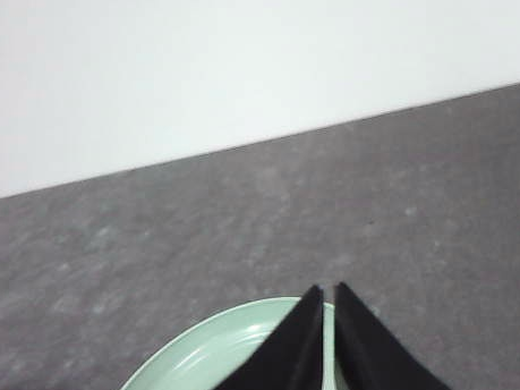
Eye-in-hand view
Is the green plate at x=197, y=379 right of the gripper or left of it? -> left
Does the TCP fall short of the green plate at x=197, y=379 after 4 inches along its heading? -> Yes
